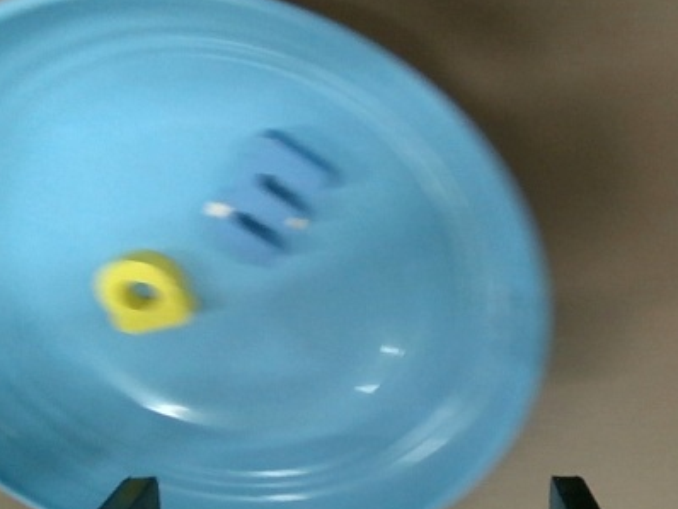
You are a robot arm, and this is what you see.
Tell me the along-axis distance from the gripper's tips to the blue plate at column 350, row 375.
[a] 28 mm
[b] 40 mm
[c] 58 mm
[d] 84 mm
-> [c]
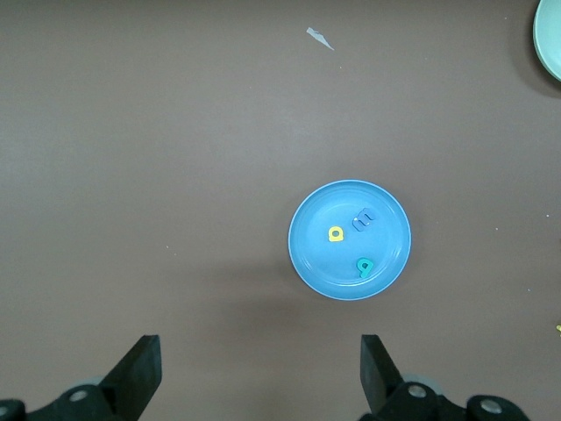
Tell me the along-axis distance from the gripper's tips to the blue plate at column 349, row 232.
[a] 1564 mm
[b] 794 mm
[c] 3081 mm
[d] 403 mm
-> [d]
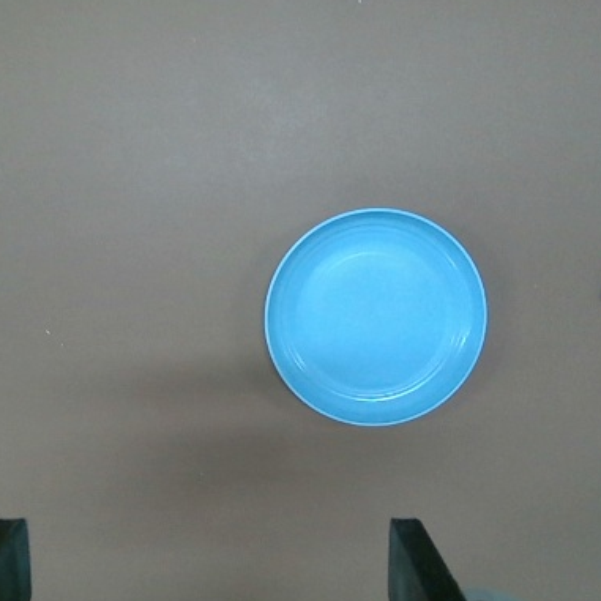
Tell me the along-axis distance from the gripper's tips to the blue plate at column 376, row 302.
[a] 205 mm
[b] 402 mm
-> [b]
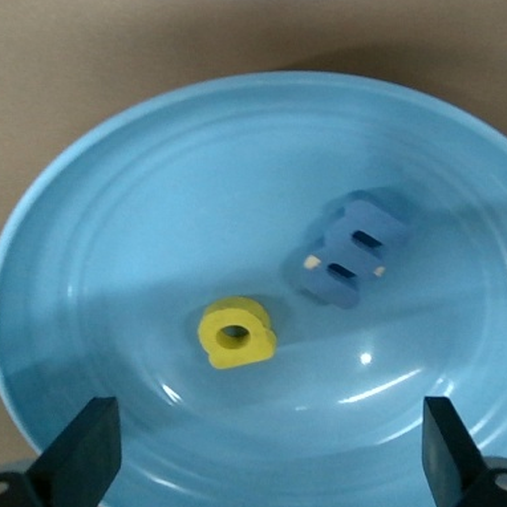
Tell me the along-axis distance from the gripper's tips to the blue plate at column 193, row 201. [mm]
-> 6 mm
